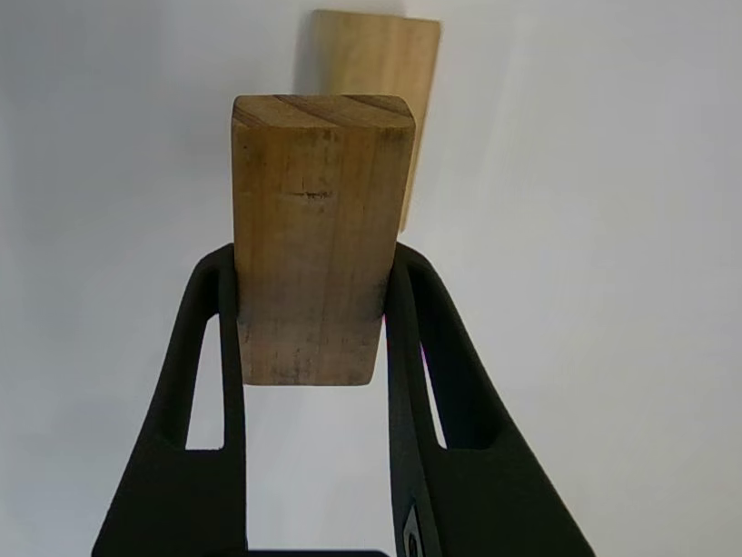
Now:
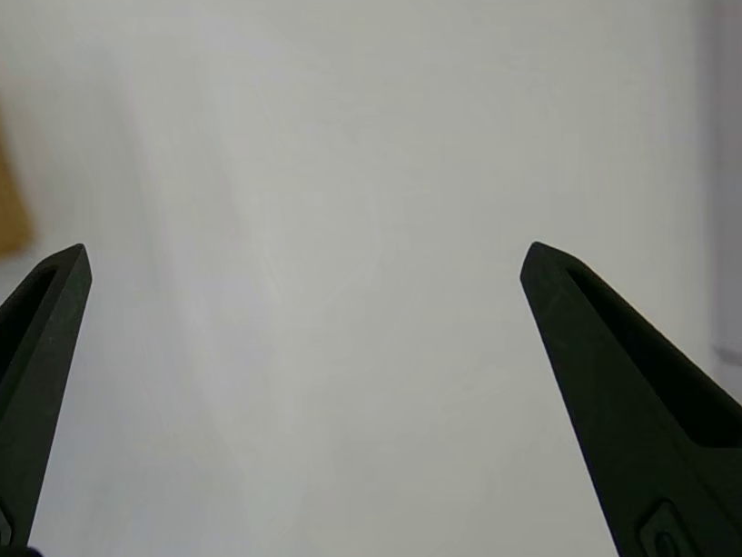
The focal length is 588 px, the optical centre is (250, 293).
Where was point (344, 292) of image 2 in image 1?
[595, 319]
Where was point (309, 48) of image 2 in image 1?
[699, 40]
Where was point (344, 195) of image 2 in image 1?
[647, 220]
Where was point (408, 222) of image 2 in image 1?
[696, 268]
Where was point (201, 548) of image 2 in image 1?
[348, 508]
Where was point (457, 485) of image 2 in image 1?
[601, 531]
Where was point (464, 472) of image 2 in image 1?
[614, 523]
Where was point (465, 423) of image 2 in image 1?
[640, 480]
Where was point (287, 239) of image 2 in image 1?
[567, 248]
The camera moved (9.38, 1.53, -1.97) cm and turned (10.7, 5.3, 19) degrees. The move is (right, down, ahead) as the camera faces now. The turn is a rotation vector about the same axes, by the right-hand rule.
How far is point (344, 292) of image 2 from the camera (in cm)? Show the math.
In image 1: (595, 319)
Lens distortion: small
Without the rotation = (595, 319) rotated by (-10.7, -5.3, -19) degrees = (536, 323)
Parallax in x = 536 - 344 = 192 px
Pixels from centre = 536 - 250 = 286 px
Depth = (focal length · move right - pixels from centre · move ahead) / parallax = (588 · 9.38 - 286 · (-1.97)) / 192 = (5515.44 - (-563.42)) / 192 = 6078.86 / 192 = 31.7 cm
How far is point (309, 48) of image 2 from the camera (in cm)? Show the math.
In image 1: (699, 40)
Lens distortion: small
Without the rotation = (699, 40) rotated by (-10.7, -5.3, -19) degrees = (516, 65)
Parallax in x = 516 - 309 = 207 px
Pixels from centre = 516 - 250 = 266 px
Depth = (focal length · move right - pixels from centre · move ahead) / parallax = (588 · 9.38 - 266 · (-1.97)) / 207 = (5515.44 - (-524.02)) / 207 = 6039.46 / 207 = 29.2 cm
